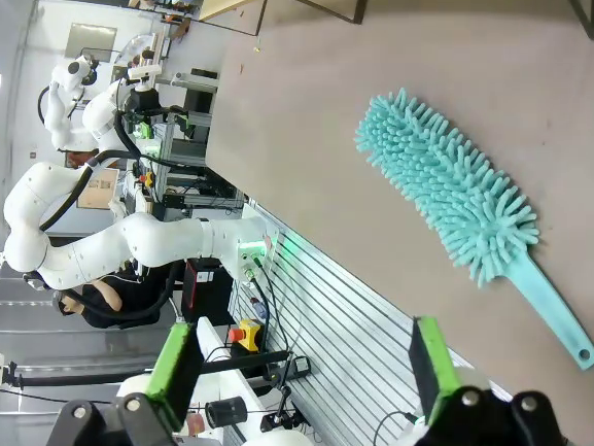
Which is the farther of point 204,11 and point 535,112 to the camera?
point 204,11

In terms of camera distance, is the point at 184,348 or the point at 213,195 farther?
the point at 213,195

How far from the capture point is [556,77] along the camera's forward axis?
1.013ft

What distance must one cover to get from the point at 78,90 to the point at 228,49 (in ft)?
3.716

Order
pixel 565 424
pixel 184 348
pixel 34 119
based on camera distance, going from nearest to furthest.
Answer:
pixel 184 348 < pixel 565 424 < pixel 34 119

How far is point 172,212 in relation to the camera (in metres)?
2.570

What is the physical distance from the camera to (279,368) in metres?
0.955

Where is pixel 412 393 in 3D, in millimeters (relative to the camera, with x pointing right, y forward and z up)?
(219, 629, -320)

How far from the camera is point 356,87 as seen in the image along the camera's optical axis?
0.579 m

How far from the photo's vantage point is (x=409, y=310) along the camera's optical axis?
48.1cm

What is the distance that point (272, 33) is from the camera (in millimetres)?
819

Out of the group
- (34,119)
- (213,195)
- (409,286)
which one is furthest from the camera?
(34,119)

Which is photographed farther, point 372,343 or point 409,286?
point 372,343

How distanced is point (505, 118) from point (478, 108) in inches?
1.64

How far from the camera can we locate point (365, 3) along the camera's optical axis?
1.820 feet

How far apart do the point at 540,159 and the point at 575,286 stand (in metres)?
0.137

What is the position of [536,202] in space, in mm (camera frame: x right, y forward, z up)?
(253, 338, 24)

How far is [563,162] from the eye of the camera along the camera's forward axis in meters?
0.310

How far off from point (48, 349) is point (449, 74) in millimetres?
4447

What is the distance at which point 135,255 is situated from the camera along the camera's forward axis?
0.888 m

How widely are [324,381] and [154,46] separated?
206.2cm

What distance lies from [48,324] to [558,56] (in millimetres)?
4881

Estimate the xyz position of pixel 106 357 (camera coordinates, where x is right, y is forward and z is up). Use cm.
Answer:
(-217.1, 367.3, -152.6)
